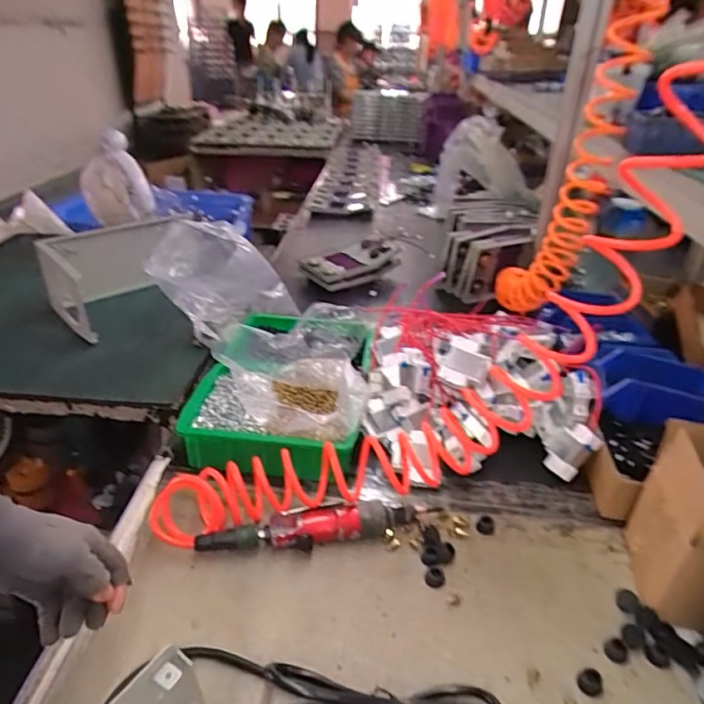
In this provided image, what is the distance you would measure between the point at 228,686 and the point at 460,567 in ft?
0.93

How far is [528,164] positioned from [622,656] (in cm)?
172.4

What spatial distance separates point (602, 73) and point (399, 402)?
70.6 cm

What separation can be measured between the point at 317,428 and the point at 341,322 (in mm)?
323

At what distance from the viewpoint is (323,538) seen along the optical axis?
2.152 feet

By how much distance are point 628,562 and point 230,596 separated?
48.4 cm

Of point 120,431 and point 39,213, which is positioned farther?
point 39,213

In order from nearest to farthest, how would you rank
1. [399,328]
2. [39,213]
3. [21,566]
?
[21,566] < [399,328] < [39,213]

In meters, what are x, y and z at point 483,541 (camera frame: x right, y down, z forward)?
(0.166, 0.240, 0.671)

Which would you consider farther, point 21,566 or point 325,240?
point 325,240

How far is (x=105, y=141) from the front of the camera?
1434mm

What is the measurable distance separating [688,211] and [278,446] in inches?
23.05

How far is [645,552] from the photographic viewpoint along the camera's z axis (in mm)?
650

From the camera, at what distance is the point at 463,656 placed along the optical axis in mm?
545

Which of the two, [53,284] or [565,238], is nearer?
[565,238]

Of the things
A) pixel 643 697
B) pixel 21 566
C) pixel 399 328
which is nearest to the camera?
pixel 21 566

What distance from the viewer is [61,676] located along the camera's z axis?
52.1 cm

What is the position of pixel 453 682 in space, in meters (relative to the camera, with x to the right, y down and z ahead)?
(0.100, 0.325, 0.520)

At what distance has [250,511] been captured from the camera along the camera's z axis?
26.39 inches

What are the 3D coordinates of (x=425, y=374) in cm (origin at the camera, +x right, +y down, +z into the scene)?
(11.4, 3.5, 82.0)

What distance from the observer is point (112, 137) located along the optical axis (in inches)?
56.09

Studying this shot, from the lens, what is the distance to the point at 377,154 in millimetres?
2625

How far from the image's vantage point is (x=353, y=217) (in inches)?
70.45
